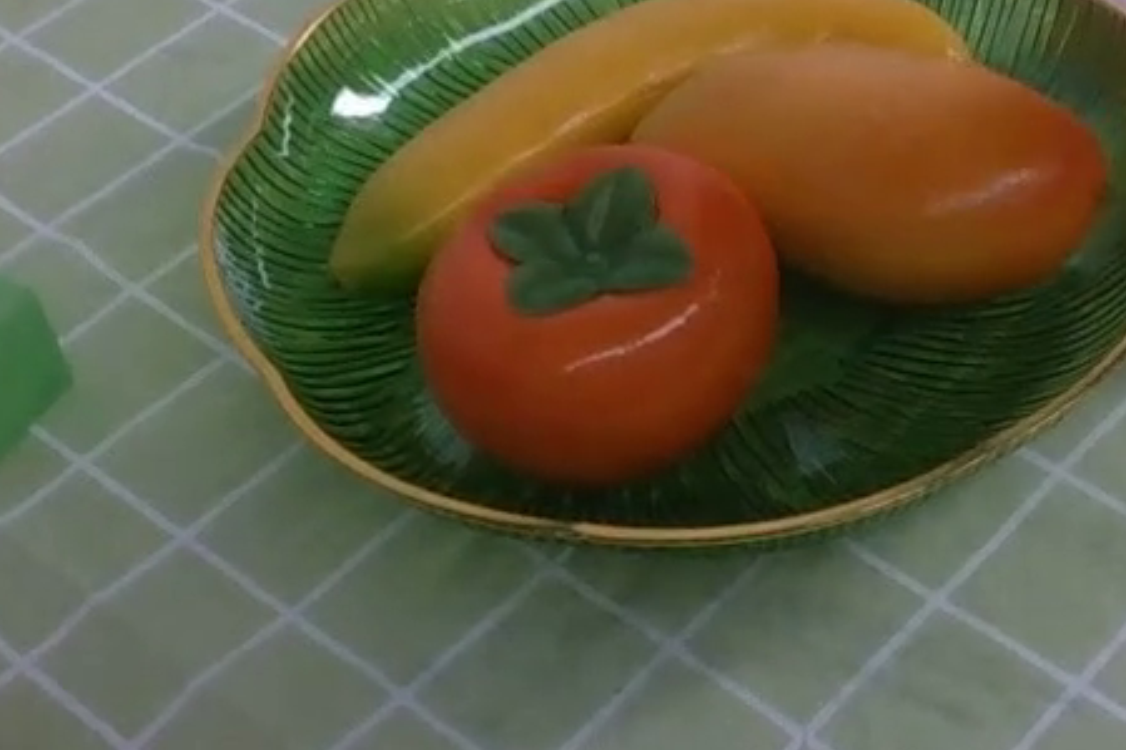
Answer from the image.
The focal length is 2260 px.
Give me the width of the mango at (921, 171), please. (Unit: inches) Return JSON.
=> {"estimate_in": 2.4}
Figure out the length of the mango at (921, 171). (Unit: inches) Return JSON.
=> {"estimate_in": 4.3}
